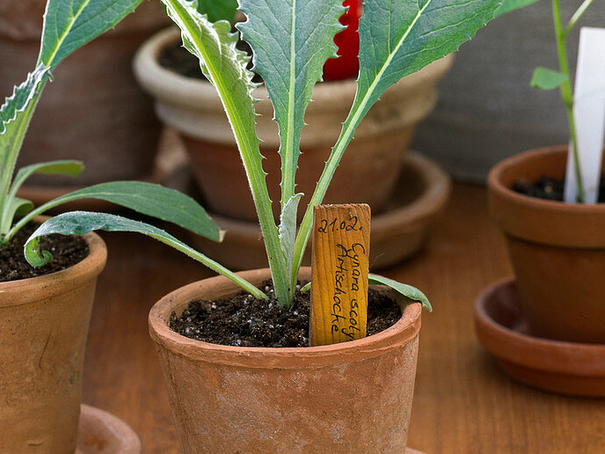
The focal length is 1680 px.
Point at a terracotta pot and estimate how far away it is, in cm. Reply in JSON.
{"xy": [317, 137], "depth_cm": 86.9}
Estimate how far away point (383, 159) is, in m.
0.904
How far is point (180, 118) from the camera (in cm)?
90.4
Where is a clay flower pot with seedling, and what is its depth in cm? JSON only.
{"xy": [259, 371], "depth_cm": 61.0}
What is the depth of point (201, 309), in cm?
65.6
